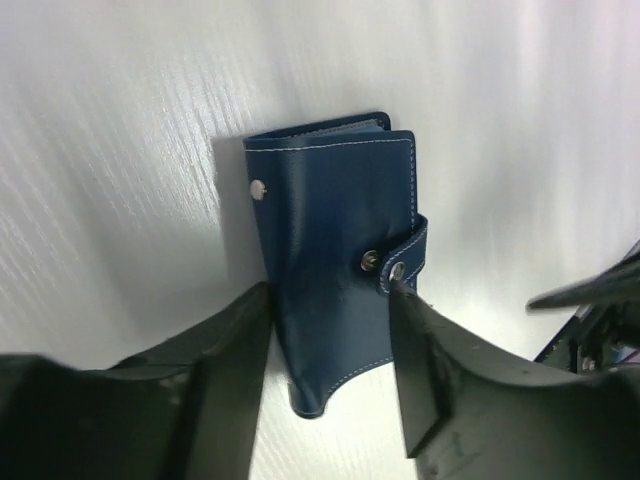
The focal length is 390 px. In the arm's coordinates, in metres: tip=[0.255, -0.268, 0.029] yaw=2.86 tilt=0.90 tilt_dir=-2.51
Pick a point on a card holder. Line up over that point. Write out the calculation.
Card holder: pixel (335, 230)
Where the gripper would land: (327, 290)
Gap right in the picture: about 0.001 m
Gap up in the picture: about 0.024 m
Picture right, in the arm's axes = (cos(yaw), sin(yaw)) = (cos(2.86), sin(2.86)) = (-0.961, 0.278)
Picture up, in the arm's axes = (-sin(yaw), cos(yaw)) = (-0.278, -0.961)
Move = gap right * picture right + gap up * picture up = 0.001 * (-0.961, 0.278) + 0.024 * (-0.278, -0.961) = (-0.008, -0.023) m
New position = tip + move = (0.255, -0.268) + (-0.008, -0.023) = (0.247, -0.291) m
Length of the move = sqrt((-0.008)^2 + (-0.023)^2) = 0.024 m
Lined up to begin with (within 0.02 m)? 0.024 >= 0.02, so no
